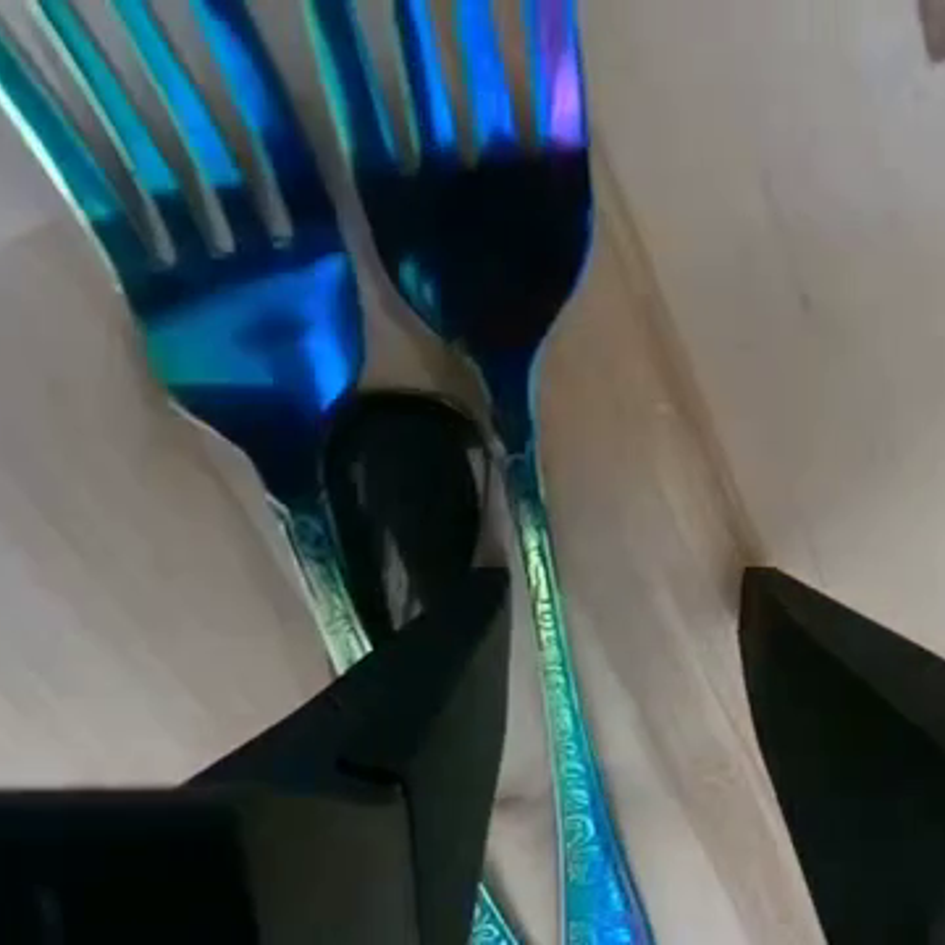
- alignment offset from the gripper's centerline to the blue-teal utensil located at x=476, y=219: Left by 19mm, then up by 49mm.
- alignment offset from the gripper's centerline to the blue-teal fork located at x=203, y=208: Left by 47mm, then up by 50mm.
